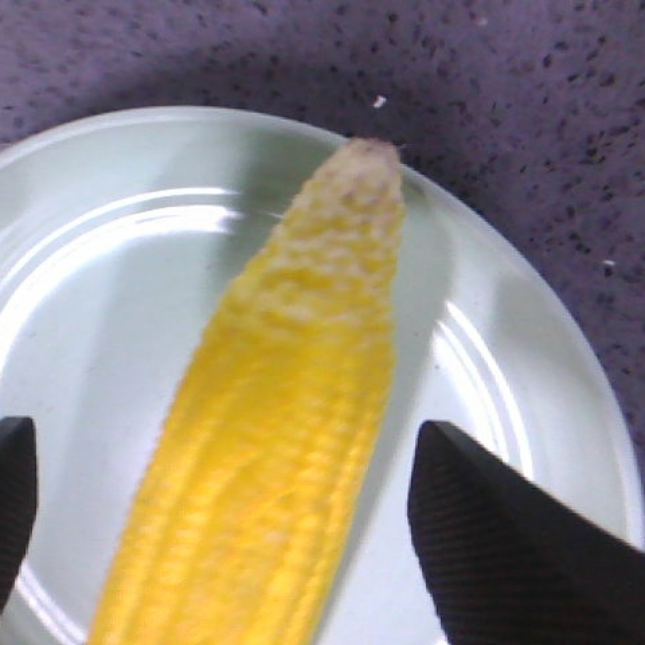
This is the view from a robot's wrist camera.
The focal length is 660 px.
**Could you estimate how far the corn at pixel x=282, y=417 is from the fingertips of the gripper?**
0.013 m away.

